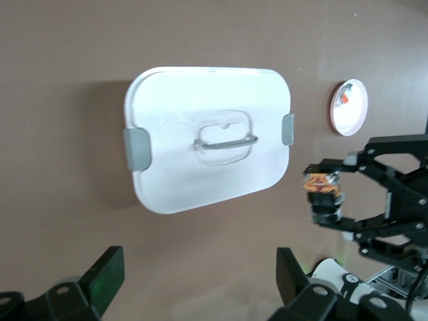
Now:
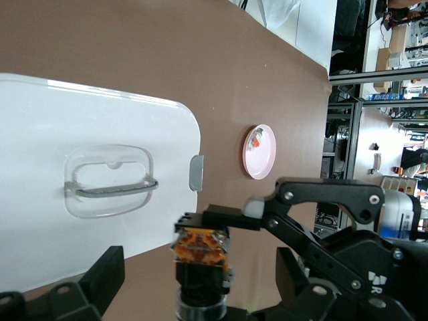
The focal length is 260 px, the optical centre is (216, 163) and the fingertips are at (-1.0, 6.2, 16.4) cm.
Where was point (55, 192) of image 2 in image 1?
[188, 147]
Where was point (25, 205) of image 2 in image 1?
[172, 156]
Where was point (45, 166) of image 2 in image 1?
[181, 129]
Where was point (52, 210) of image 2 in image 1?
[187, 160]
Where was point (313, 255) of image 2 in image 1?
[390, 185]
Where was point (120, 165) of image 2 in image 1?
[228, 126]
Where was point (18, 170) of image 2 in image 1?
[167, 132]
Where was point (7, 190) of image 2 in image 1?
[162, 146]
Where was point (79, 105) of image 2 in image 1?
[199, 83]
